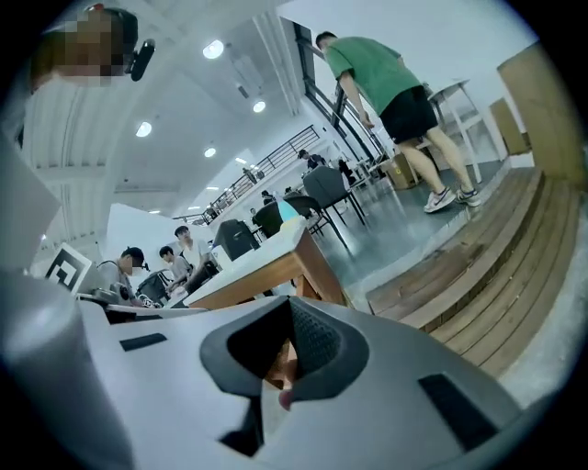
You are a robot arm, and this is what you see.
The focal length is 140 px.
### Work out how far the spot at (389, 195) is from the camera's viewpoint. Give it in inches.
Roughly 74.0 inches from the viewpoint.

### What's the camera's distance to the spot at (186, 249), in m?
About 1.672 meters.

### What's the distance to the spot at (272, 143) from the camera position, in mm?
The camera is 6068 millimeters from the spot at (272, 143).

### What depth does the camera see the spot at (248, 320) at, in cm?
I'd say 6.8 centimeters.

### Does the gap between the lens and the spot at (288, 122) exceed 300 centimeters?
yep

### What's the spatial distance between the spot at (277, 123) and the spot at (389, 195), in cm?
Around 630.2 centimeters.

